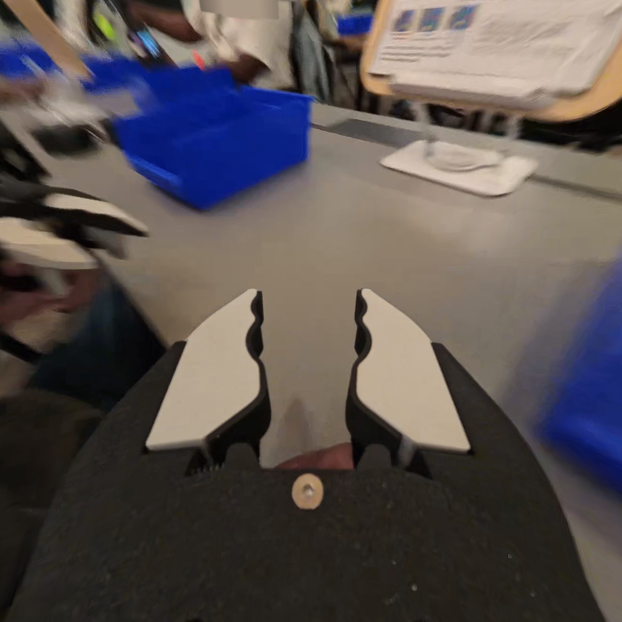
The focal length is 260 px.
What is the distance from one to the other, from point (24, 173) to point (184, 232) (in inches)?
56.54

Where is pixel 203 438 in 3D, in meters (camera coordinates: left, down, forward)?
(0.025, 0.030, 0.062)

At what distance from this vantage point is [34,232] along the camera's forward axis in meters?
0.199

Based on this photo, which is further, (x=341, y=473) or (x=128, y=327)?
(x=128, y=327)

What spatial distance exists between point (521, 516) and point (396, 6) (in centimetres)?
59.0

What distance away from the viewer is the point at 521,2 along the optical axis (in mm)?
301

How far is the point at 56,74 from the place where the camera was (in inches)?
50.98

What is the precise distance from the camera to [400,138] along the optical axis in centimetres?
59.6

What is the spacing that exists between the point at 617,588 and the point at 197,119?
773 millimetres

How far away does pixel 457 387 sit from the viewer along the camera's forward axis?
0.247 feet

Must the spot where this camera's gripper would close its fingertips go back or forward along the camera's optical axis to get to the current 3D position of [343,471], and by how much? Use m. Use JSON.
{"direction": "back", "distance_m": 0.091}

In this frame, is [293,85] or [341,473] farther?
[293,85]

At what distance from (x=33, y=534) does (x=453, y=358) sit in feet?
1.038

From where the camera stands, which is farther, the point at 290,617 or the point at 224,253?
the point at 224,253

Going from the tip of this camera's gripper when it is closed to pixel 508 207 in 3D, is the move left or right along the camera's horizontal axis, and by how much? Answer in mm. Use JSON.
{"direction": "right", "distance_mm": 292}

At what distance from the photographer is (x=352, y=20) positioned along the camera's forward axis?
224.7cm

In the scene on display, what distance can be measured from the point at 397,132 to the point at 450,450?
74.3 cm

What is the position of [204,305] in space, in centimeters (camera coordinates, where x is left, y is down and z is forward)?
(11.9, -0.6, 29.2)

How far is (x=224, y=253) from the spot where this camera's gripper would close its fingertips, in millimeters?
249

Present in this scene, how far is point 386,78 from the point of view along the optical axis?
1.326 ft

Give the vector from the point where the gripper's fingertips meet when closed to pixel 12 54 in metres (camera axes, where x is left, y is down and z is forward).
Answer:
(1.391, -1.187, 1.074)

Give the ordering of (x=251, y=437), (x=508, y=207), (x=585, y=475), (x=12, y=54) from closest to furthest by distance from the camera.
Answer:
1. (x=251, y=437)
2. (x=585, y=475)
3. (x=508, y=207)
4. (x=12, y=54)

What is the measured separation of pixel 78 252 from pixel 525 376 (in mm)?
367

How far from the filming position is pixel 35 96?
125.3 centimetres

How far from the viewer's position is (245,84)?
1.119 m

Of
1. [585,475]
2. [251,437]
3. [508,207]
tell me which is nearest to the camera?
[251,437]

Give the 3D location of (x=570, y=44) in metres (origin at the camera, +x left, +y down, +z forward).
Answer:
(-0.283, -0.290, 0.285)
